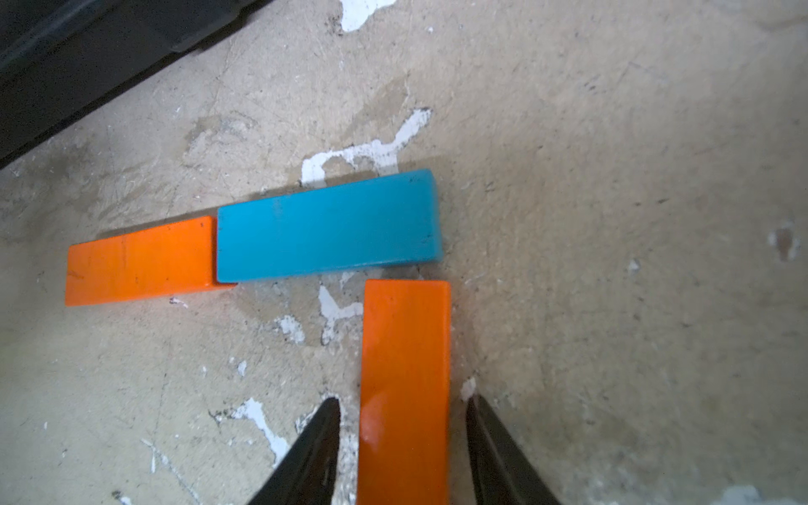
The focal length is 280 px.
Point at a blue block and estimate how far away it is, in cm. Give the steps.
Location: (368, 223)
Edge pixels: (322, 189), (331, 271)
Apparent size = sqrt((331 - 322)^2 + (271 - 189)^2) = 82 px
Actual size: about 2.9 cm
Distance from the camera = focal length * actual size / apparent size = 280 * 2.9 / 82 = 9.9 cm
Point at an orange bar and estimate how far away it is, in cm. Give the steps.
Location: (408, 307)
Edge pixels: (361, 392), (448, 393)
Apparent size = sqrt((448 - 361)^2 + (393 - 392)^2) = 87 px
Actual size: about 2.8 cm
Distance from the camera = focal length * actual size / apparent size = 280 * 2.8 / 87 = 9.0 cm
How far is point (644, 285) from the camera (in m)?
0.090
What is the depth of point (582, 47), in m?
0.102
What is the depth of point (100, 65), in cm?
13.8
